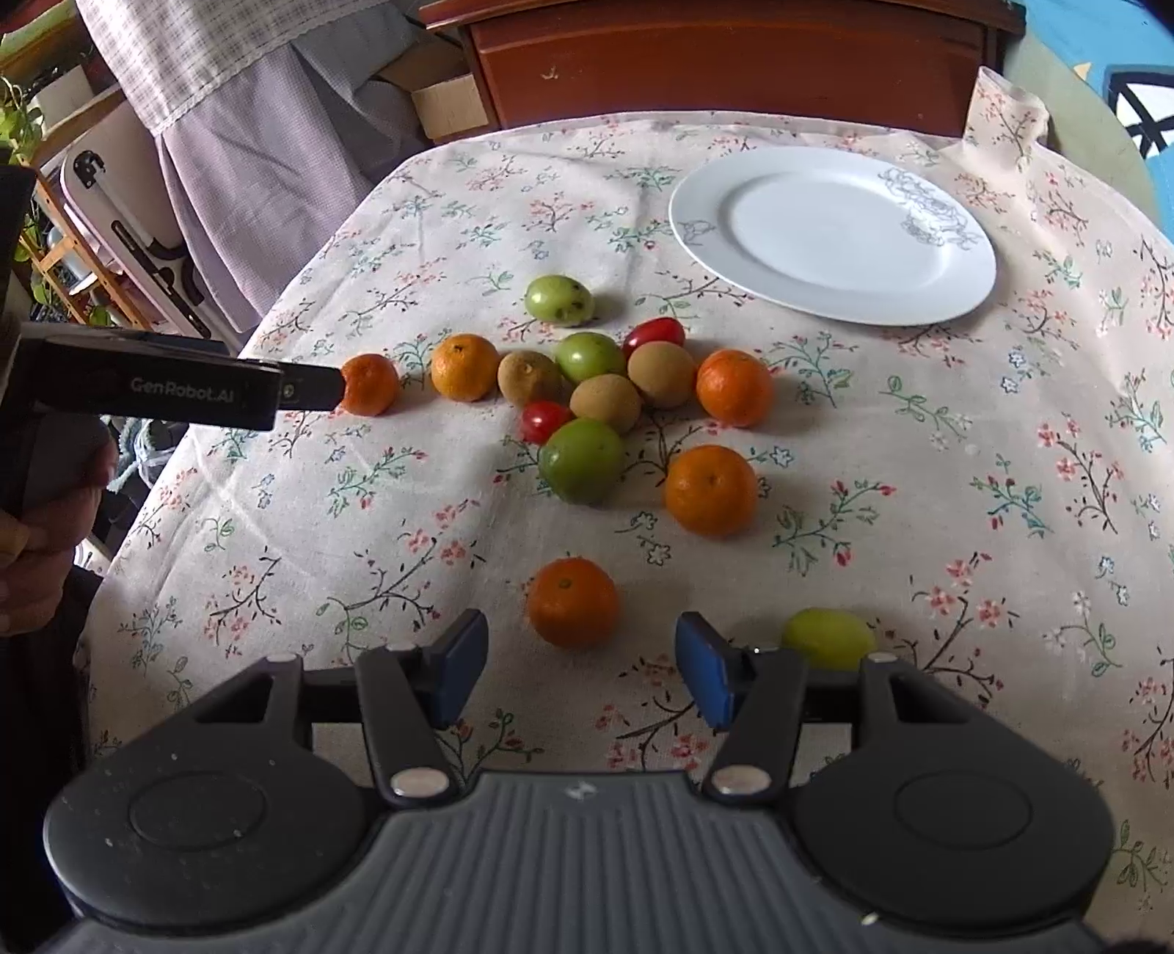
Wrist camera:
> how wide would u say the green fruit at pixel 580,461 is
about 2.9 cm
> How much is the width of the tangerine at pixel 711,485?
about 3.3 cm
> The white plate at pixel 829,233 or the floral cloth at pixel 968,485: which one is farther away from the camera?
the white plate
> From the floral cloth at pixel 968,485, how far is the green fruit at pixel 580,461?
about 15.8 cm
